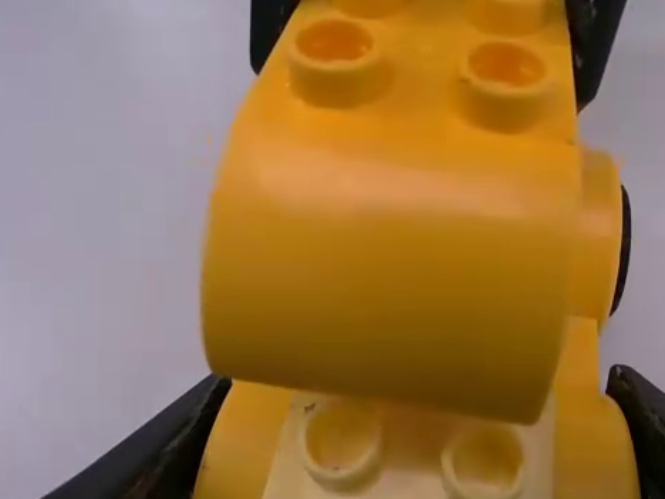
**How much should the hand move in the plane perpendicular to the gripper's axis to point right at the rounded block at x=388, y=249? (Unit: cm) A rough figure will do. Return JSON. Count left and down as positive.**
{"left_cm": 0, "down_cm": -5}

